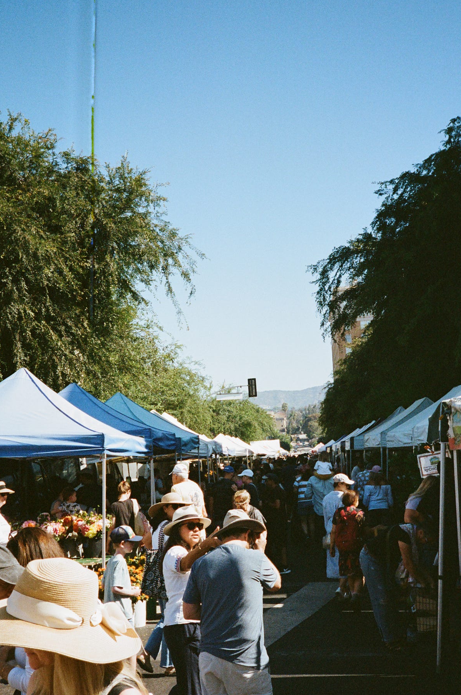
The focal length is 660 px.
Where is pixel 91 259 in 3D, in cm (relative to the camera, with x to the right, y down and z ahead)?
(-379, -238, 1809)

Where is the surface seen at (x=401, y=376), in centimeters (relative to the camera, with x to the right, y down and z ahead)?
(433, 74, 1673)

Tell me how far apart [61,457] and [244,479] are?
439 centimetres

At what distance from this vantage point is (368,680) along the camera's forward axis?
5.99 meters

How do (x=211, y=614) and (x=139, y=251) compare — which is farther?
(x=139, y=251)

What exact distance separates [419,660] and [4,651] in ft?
14.9

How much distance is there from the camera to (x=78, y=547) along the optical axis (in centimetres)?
913

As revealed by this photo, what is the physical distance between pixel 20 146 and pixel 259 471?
49.4 ft

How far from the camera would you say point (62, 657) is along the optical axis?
5.83 ft

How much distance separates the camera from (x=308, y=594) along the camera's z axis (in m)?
10.3

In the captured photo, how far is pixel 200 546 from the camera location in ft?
15.5

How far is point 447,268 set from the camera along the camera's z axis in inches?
580

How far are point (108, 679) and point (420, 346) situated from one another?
46.4 ft

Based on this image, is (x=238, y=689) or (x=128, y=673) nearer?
(x=128, y=673)

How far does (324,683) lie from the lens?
5956mm

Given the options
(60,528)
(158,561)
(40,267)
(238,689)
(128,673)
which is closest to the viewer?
(128,673)

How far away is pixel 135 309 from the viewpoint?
20.2 m

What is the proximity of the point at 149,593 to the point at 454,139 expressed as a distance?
13.0m

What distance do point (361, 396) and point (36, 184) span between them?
26.1m

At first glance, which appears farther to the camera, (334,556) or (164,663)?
(334,556)

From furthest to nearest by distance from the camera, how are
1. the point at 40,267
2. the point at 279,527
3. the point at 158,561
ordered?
the point at 40,267 → the point at 279,527 → the point at 158,561

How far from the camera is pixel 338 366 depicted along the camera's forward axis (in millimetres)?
58119

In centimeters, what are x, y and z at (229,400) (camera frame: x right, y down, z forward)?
(-7, 623, 7673)
